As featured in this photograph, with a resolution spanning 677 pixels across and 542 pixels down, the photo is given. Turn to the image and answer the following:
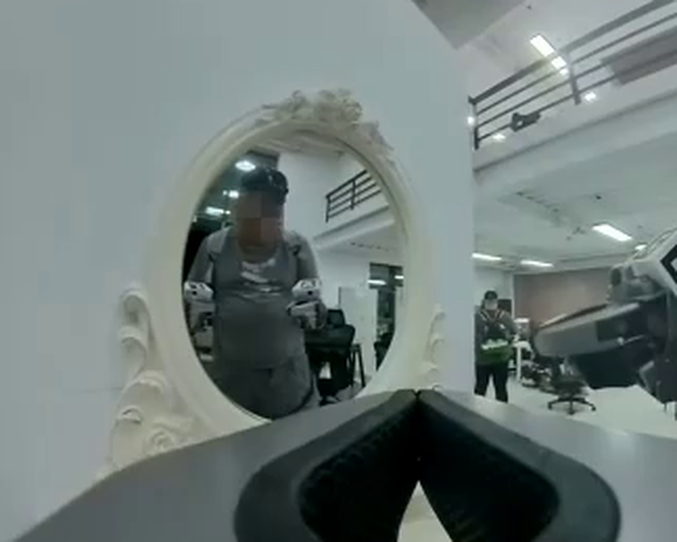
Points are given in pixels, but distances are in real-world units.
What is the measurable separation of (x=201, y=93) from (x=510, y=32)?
5.20 meters

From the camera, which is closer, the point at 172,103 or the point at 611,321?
the point at 611,321

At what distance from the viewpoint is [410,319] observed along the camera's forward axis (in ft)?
2.24

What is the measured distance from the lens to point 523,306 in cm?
436.7

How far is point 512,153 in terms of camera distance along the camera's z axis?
265.3 cm

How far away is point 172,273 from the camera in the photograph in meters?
0.49

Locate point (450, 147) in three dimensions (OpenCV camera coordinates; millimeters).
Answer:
(301, -345, 792)

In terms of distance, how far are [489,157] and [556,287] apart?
8.902 feet

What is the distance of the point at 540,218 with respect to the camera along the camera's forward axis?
11.636 ft

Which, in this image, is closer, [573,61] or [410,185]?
[410,185]

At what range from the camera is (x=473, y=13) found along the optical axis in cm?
321.0

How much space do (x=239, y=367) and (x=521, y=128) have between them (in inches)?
136.36

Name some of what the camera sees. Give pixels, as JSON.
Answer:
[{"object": "oval mirror", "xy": [278, 268]}]

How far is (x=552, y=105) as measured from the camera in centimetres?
222.9

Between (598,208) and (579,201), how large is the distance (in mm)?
399

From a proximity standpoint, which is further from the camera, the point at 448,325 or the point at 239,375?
the point at 448,325

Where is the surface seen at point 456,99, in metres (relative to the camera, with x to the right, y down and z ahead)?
(0.349, -0.536, 0.842)

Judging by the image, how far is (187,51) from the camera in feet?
1.58
